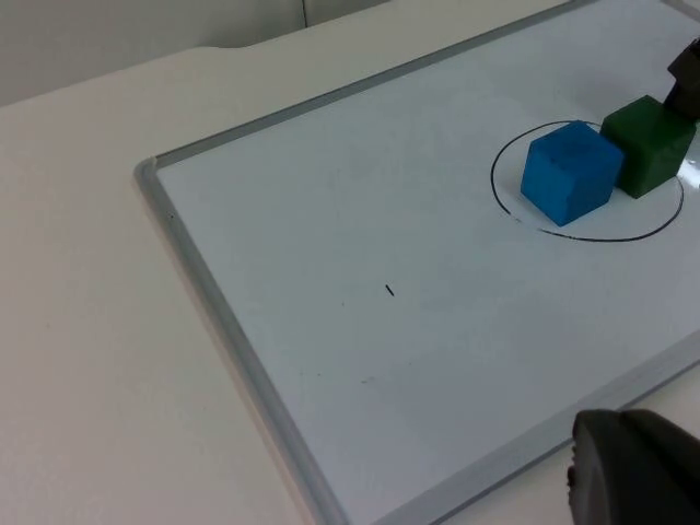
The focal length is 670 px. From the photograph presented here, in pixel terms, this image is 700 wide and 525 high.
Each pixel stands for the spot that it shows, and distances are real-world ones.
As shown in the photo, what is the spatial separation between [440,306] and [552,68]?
12.51 inches

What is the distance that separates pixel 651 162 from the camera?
498 millimetres

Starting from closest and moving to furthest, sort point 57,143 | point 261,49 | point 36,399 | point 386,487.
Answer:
1. point 386,487
2. point 36,399
3. point 57,143
4. point 261,49

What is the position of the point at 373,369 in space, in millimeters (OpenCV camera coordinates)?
(13, 63, 445)

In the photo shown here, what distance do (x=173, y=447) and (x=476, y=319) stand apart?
216 mm

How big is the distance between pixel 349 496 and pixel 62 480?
0.173m

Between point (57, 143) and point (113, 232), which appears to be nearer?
point (113, 232)

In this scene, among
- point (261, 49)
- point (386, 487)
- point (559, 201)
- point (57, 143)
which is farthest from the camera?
point (261, 49)

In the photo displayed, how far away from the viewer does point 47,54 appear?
2.176ft

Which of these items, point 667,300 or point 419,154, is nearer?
point 667,300

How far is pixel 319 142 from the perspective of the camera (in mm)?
604

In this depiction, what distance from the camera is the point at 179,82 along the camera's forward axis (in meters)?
0.683

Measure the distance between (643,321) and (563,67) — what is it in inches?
12.12

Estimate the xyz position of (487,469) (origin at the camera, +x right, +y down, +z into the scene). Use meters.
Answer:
(0.078, 0.115, 0.396)

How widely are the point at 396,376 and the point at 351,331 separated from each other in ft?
0.155

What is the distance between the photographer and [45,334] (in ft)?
1.573

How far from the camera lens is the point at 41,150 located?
24.41 inches

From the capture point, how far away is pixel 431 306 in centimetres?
47.6

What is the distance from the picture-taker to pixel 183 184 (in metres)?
0.577

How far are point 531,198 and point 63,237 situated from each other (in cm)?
37.4

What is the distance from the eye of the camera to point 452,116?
2.029ft

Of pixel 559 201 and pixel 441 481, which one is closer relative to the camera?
pixel 441 481

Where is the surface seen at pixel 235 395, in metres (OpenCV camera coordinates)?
(-0.078, 0.079, 0.439)
